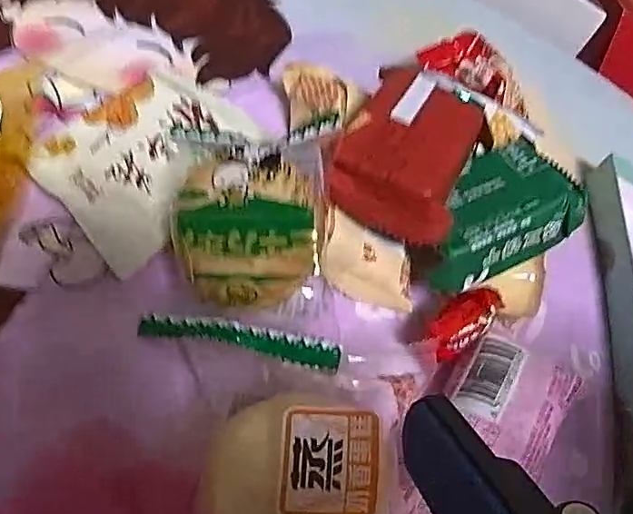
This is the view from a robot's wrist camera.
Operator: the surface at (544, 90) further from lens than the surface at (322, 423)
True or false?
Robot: True
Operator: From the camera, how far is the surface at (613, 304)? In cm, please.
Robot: 28.0 cm
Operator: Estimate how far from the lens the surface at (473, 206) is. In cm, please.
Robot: 20.8 cm
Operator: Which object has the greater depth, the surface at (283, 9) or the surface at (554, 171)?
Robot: The surface at (283, 9)
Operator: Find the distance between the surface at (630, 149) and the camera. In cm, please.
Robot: 40.4 cm
